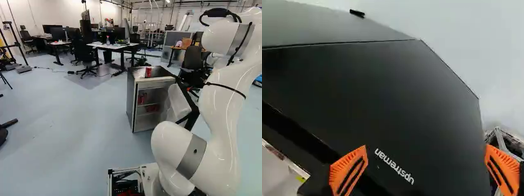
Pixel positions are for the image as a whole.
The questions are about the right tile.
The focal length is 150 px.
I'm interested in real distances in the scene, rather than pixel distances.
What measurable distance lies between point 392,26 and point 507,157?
90.0 centimetres

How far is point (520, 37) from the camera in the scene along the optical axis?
2.050 ft

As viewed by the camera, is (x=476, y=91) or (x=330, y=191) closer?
(x=330, y=191)

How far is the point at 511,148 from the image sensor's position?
686mm

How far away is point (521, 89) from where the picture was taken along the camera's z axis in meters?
0.679

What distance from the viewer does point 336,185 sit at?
0.128m

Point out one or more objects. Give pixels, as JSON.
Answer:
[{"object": "door", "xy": [407, 93]}]

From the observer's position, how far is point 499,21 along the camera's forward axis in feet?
2.133

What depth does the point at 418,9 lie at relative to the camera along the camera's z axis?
80.3cm

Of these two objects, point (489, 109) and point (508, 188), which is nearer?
point (508, 188)

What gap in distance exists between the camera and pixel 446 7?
738 mm

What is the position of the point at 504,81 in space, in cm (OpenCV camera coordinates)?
(58.3, -9.5, 70.7)

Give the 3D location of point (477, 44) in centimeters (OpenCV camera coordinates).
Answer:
(42.1, -27.2, 72.0)

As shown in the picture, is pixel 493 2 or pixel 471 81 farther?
pixel 471 81

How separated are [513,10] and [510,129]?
2.020 ft

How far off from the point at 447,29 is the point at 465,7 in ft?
0.406

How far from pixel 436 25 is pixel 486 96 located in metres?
0.464

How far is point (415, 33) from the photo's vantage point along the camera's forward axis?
85.0cm
